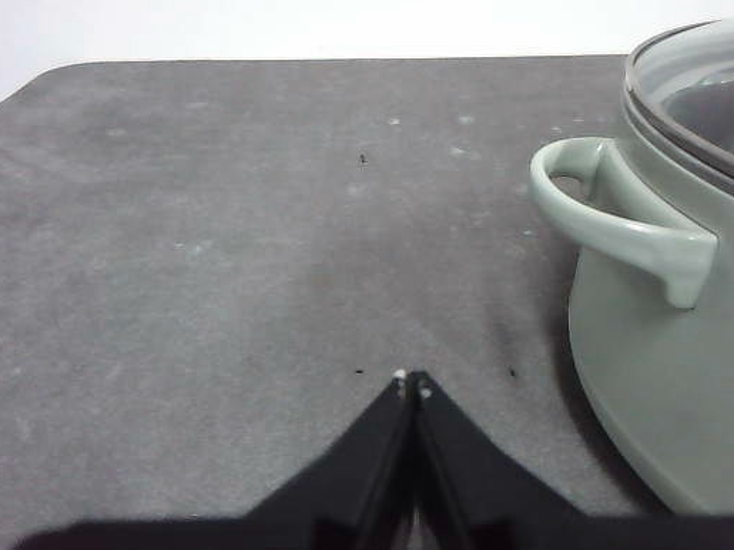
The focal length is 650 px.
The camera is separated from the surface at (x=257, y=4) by 720 millimetres.
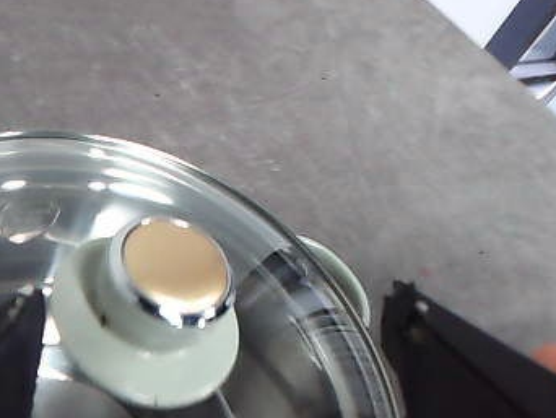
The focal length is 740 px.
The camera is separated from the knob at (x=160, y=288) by 244 millimetres.
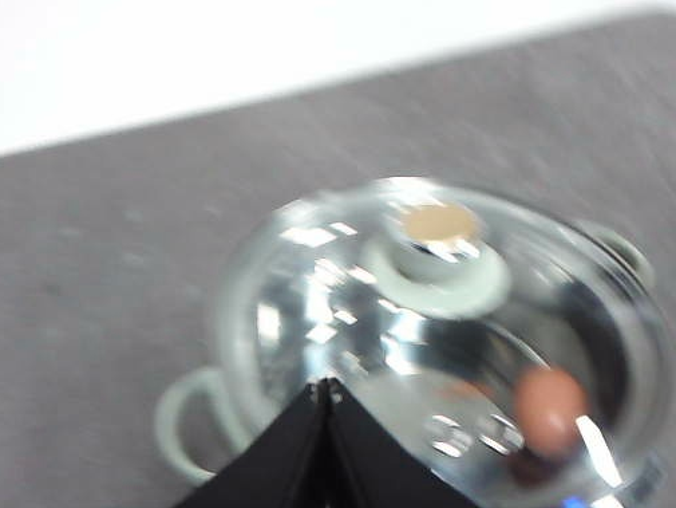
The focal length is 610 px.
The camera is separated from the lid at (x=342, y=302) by 415 millimetres.
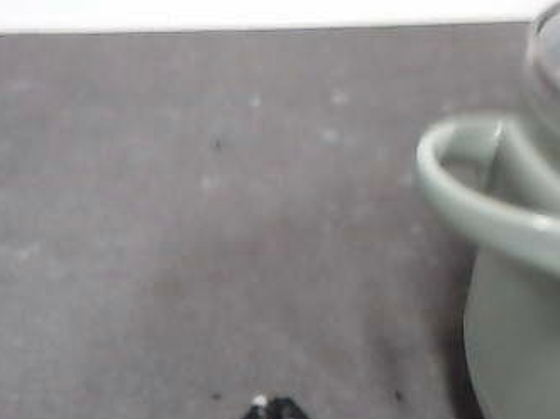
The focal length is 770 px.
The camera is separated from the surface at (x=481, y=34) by 732 millimetres.
